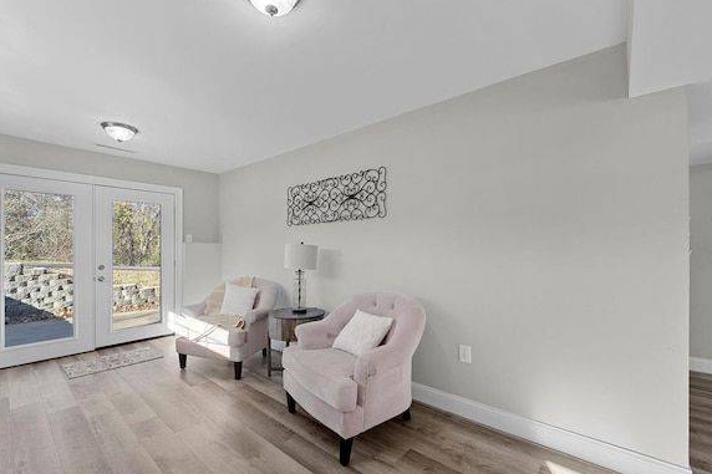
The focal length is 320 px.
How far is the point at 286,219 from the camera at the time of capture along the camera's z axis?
3772mm

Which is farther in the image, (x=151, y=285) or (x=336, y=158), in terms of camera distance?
(x=151, y=285)

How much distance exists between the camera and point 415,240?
268 centimetres

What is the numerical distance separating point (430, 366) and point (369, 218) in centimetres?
135

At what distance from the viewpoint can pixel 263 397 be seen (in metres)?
2.63

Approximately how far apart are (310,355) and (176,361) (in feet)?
6.80

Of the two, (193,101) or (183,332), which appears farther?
(183,332)

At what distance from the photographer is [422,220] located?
264 cm

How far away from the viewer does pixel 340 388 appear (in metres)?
1.81

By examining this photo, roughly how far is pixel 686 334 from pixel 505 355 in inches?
35.3

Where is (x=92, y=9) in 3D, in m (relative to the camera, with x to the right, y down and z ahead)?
(-1.29, -1.11, 1.53)

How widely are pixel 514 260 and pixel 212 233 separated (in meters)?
4.27

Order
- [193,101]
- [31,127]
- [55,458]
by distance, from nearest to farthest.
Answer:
[55,458], [193,101], [31,127]

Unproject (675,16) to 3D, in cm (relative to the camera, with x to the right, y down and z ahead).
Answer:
(115, -80, 122)

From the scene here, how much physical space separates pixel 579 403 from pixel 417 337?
984mm

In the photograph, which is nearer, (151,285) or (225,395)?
(225,395)

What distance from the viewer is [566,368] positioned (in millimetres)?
1994

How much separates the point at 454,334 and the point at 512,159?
4.31ft

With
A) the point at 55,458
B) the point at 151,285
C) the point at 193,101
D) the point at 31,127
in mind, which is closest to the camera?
the point at 55,458

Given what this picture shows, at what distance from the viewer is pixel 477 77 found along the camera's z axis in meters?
2.22

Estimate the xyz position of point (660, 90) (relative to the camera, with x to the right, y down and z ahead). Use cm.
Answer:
(161, -78, 177)

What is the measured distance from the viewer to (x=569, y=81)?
80.1 inches

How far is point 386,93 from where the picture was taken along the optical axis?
2441mm
